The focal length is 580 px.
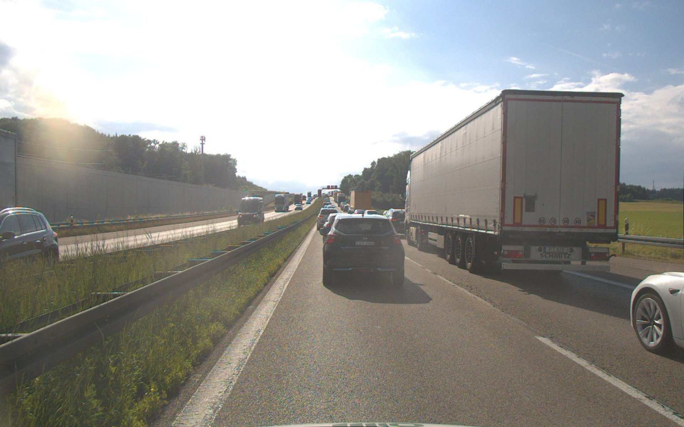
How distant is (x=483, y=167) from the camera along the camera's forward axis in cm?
1397

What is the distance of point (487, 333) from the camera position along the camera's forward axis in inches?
296

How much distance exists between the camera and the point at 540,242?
1481cm

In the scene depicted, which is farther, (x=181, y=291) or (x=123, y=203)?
(x=123, y=203)

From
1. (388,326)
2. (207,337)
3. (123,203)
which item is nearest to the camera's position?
(207,337)

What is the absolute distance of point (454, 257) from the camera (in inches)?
685

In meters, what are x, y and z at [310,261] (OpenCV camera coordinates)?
(-1.15, 1.52, 17.91)

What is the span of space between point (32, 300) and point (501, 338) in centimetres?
522

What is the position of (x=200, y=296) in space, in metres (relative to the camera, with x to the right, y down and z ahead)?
(-1.96, 1.10, 7.65)

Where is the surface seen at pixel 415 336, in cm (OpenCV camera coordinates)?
(84, 150, 717)

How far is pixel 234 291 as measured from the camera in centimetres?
925

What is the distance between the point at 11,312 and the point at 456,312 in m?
6.58

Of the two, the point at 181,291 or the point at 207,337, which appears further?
the point at 181,291

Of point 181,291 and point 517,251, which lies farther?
point 517,251

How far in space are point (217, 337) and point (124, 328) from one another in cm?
176

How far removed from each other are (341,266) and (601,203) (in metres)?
5.68

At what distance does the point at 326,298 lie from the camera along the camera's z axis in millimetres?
10243

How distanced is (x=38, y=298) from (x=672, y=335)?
6.36 m

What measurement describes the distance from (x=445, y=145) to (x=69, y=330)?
1565cm

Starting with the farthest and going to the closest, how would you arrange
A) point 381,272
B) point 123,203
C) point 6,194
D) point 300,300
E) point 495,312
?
point 123,203 → point 6,194 → point 381,272 → point 300,300 → point 495,312

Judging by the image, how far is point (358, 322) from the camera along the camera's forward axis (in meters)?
8.00

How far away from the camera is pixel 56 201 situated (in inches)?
2075

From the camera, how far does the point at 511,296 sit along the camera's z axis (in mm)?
10734
